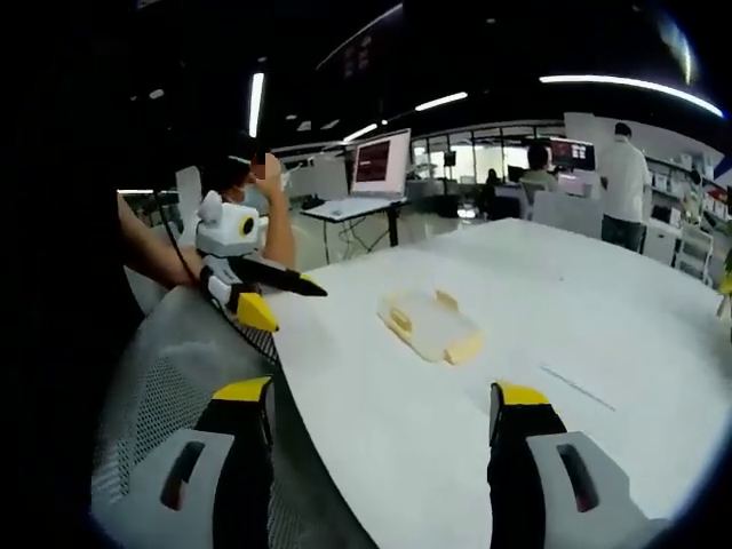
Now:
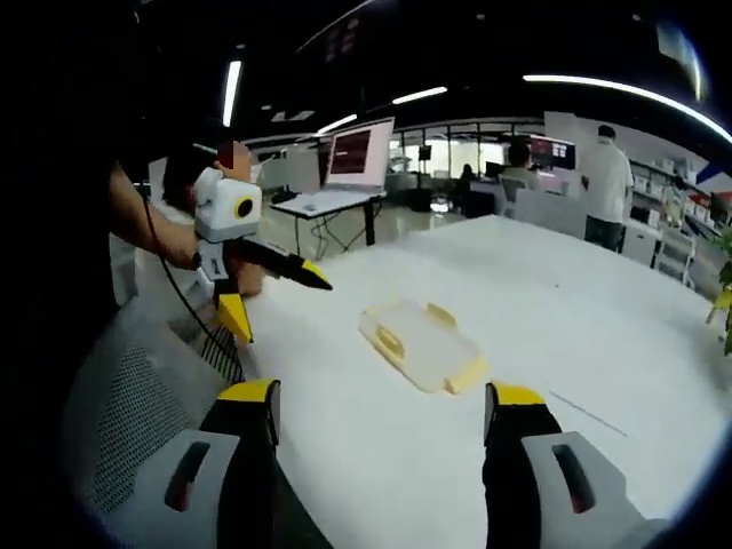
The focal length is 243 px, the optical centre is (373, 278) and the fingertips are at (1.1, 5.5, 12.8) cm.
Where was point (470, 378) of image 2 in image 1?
[468, 351]
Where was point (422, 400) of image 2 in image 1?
[425, 369]
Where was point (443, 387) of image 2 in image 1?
[443, 357]
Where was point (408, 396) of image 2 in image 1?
[413, 365]
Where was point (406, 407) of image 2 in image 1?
[410, 372]
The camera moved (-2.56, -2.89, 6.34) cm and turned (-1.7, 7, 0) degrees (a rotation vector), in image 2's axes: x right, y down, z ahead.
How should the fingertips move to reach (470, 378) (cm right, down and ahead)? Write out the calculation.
Same point in image 1: (468, 351)
Lens distortion: too large to triangulate
Depth by eye ~ 25.9 cm
Right of the camera ~ 11.7 cm
Down from the camera ~ 12.1 cm
From the fingertips = (right, down, depth) - fingertips = (11.7, 12.1, 25.9) - (1.1, 5.5, 12.8) = (10.6, 6.6, 13.1) cm
Between the fingers? no
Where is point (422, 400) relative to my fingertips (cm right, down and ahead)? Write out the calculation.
Same point in image 1: (425, 369)
Lens distortion: too large to triangulate
Depth by eye ~ 24.3 cm
Right of the camera ~ 5.4 cm
Down from the camera ~ 13.7 cm
From the fingertips = (right, down, depth) - fingertips = (5.4, 13.7, 24.3) - (1.1, 5.5, 12.8) = (4.3, 8.2, 11.5) cm
Between the fingers? no
